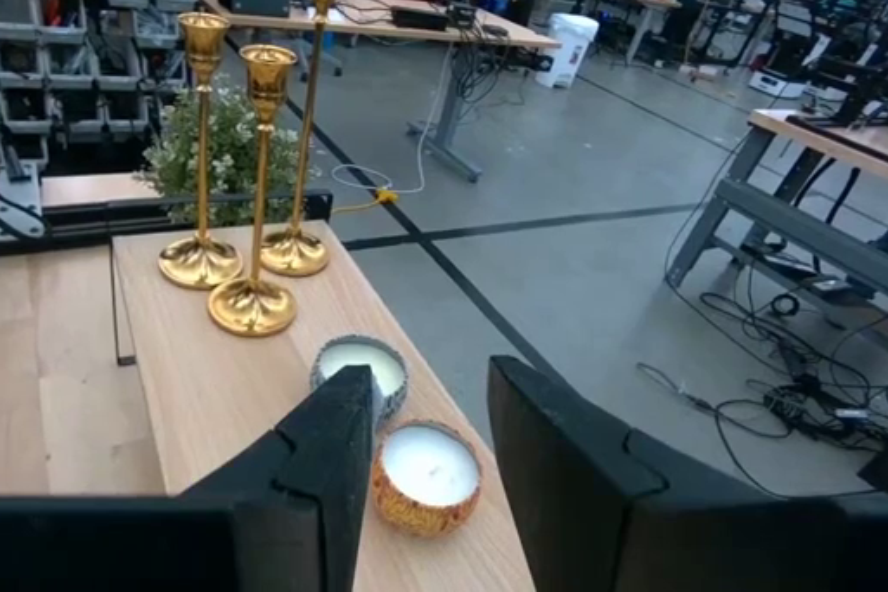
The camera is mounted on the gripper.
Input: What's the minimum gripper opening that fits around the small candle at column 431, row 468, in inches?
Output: 2.1 inches
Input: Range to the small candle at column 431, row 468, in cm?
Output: 30.6 centimetres
